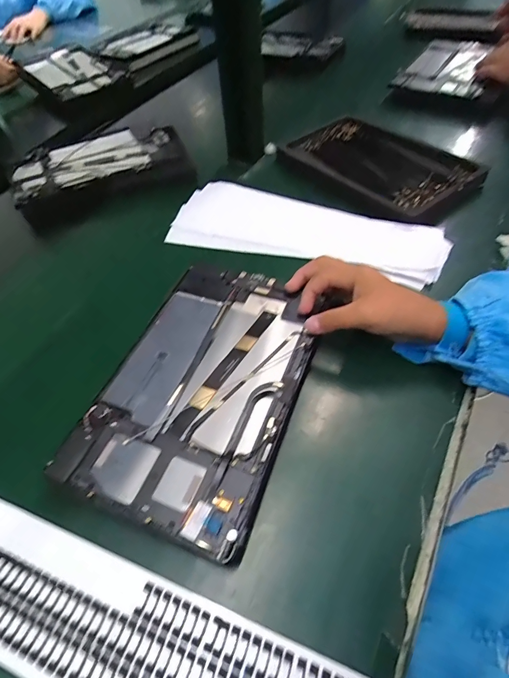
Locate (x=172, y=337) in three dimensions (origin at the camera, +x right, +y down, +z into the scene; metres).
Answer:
(-0.074, -0.001, 0.349)

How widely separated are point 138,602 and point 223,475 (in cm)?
9.4

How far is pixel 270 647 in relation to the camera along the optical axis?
0.232m

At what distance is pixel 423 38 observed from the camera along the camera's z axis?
0.823 metres

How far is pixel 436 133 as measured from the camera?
716 mm

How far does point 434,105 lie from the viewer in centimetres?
66.1

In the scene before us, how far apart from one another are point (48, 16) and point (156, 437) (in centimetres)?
134.3

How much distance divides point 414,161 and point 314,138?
0.484ft

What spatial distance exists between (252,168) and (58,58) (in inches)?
22.97

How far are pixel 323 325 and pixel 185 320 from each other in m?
0.129

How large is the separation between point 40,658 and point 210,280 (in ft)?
1.015

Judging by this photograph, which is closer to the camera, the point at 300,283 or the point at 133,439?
the point at 133,439

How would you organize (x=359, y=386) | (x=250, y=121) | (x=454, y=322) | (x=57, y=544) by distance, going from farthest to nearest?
1. (x=250, y=121)
2. (x=359, y=386)
3. (x=454, y=322)
4. (x=57, y=544)

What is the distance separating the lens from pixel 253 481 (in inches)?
10.46

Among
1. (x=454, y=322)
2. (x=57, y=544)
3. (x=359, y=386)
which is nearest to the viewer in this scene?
(x=57, y=544)

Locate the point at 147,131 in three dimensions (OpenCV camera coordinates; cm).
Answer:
(-17.0, -32.9, 60.9)

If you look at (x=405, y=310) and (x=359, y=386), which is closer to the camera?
(x=405, y=310)

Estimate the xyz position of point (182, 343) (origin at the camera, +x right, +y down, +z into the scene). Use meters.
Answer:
(-0.065, 0.004, 0.345)

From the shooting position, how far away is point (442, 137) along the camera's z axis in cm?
72.5

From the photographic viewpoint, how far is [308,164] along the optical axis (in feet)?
1.720

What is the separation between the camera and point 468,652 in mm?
229

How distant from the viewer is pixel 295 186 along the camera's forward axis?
54.1cm
